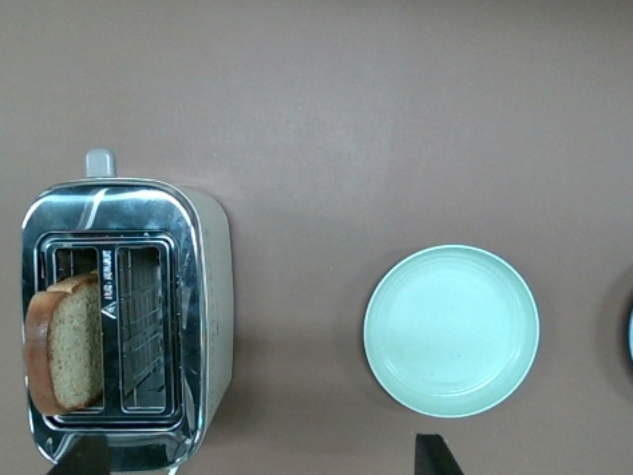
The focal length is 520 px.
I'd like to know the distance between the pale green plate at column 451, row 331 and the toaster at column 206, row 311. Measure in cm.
30.5 cm
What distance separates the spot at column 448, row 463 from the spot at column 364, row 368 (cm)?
48.7 cm
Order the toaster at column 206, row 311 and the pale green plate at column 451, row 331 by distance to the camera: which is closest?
the toaster
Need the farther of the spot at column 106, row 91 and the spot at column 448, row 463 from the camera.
the spot at column 106, row 91
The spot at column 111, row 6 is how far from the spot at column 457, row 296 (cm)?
51.4 cm
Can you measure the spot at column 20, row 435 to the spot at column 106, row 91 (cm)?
42.3 cm
